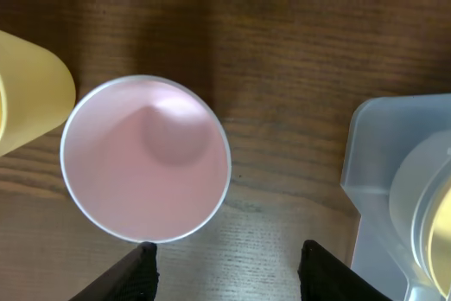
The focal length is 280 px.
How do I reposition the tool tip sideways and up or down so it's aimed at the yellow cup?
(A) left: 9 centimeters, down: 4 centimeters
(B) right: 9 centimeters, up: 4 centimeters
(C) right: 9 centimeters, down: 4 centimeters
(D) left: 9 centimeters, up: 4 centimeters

(D) left: 9 centimeters, up: 4 centimeters

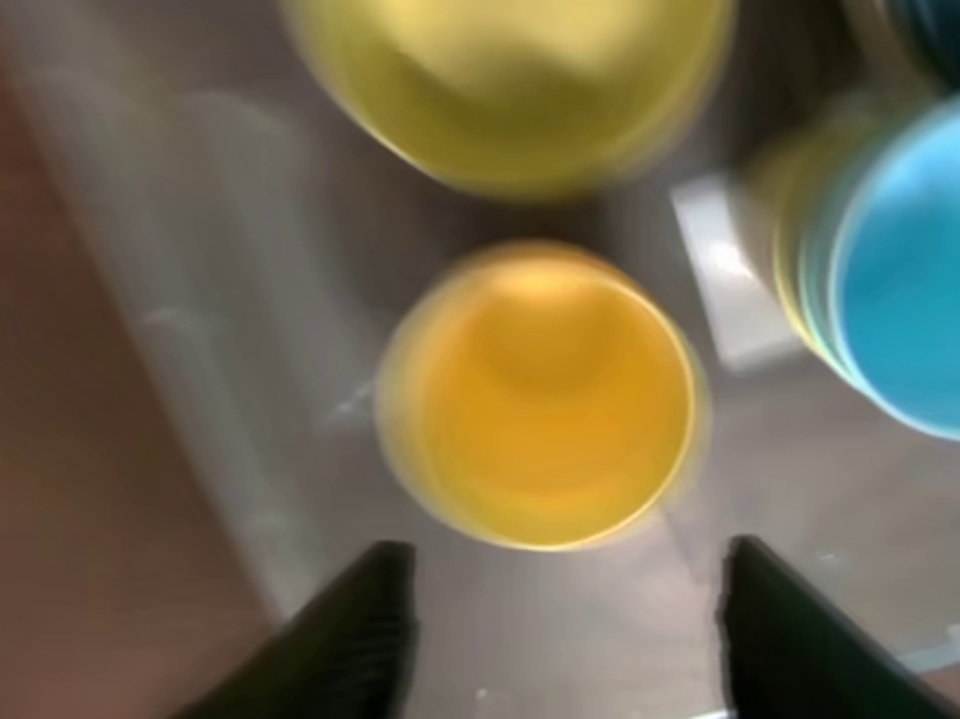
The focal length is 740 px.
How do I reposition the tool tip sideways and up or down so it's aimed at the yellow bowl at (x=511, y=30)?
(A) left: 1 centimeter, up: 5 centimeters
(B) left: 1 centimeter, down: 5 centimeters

(A) left: 1 centimeter, up: 5 centimeters

